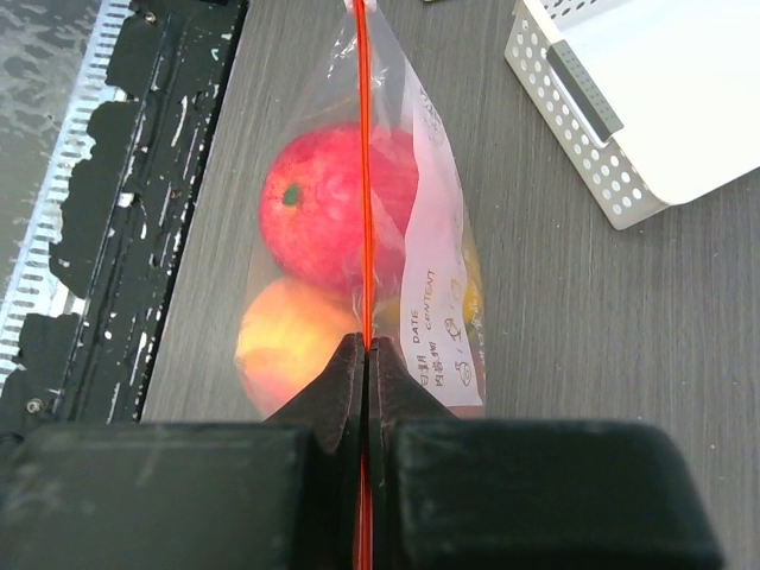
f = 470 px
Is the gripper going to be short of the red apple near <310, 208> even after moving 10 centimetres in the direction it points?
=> no
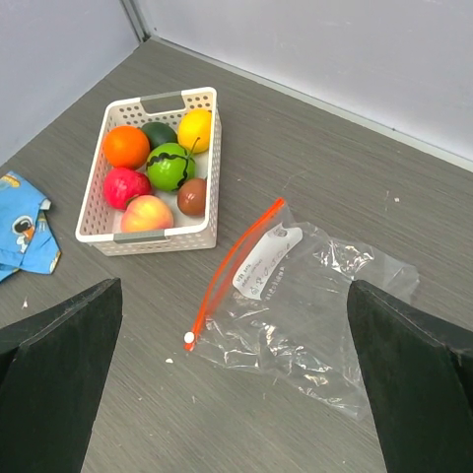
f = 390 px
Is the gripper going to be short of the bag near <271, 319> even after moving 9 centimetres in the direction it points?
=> yes
